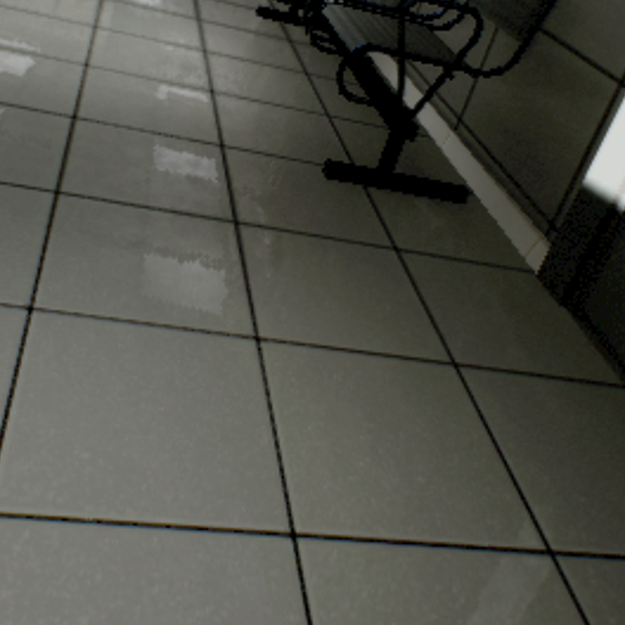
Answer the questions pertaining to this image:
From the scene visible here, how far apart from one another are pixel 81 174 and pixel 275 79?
1.42 metres

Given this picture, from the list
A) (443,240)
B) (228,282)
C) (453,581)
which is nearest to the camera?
(453,581)

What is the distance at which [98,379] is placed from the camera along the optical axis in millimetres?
1514

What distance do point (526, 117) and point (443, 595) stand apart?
1.74m

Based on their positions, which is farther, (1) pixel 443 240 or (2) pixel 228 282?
(1) pixel 443 240

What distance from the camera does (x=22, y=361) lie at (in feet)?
4.88

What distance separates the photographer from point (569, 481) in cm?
173

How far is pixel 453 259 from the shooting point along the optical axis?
2375mm

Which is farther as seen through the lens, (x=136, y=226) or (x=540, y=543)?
(x=136, y=226)

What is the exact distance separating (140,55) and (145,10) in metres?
0.70

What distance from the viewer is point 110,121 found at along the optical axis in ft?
7.93

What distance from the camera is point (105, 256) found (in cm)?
183

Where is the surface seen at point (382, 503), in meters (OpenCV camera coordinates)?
(0.12, 0.33, 1.51)

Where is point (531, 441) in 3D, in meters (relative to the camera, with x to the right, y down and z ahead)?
(0.47, 0.26, 1.79)

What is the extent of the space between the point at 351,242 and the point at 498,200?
0.72 m

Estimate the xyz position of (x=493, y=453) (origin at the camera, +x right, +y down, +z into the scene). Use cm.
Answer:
(38, 27, 172)

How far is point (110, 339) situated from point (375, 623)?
2.39 ft

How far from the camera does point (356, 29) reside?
99.4 inches

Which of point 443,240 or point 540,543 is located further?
point 443,240

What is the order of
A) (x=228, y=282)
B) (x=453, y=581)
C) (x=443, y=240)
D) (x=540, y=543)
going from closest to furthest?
(x=453, y=581)
(x=540, y=543)
(x=228, y=282)
(x=443, y=240)

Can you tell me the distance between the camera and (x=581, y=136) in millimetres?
2321

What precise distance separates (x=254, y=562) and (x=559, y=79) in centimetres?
185

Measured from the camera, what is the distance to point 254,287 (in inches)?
75.7
